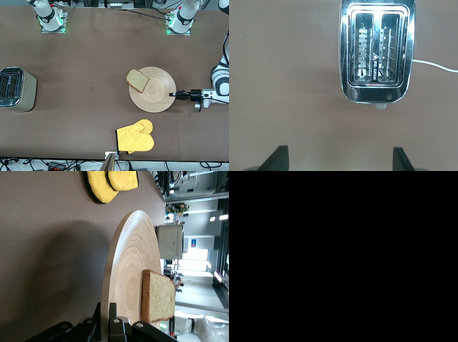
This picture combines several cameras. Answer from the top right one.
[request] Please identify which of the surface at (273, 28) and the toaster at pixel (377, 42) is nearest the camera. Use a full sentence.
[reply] Between the toaster at pixel (377, 42) and the surface at (273, 28), the nearer to the camera turns out to be the toaster at pixel (377, 42).
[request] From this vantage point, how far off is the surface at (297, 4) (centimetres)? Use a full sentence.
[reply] The camera sees the surface at (297, 4) at a depth of 52.6 centimetres.
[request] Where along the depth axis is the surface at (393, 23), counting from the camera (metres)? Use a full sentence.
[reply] From the lens, the surface at (393, 23) is about 0.371 metres away.
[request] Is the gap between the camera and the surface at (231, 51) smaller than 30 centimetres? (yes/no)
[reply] No
